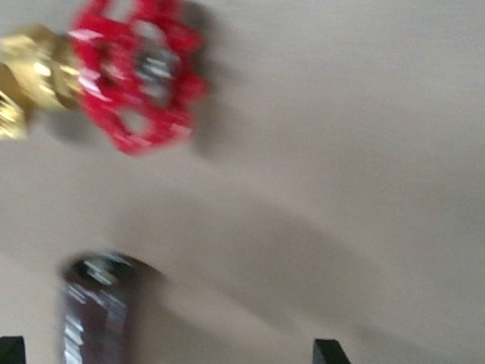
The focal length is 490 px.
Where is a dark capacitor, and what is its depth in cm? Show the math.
Pixel: (95, 345)
Edges: (60, 336), (130, 340)
Size in the image = sqrt((130 - 60)^2 + (340 - 336)^2) = 70 px
Physical size: about 2.6 cm
Depth = focal length * physical size / size in the image = 490 * 2.6 / 70 = 18.2 cm
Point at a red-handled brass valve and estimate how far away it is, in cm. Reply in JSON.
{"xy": [133, 63], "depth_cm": 12.6}
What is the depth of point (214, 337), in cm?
18.8
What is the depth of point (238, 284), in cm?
17.9
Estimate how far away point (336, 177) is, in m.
0.156
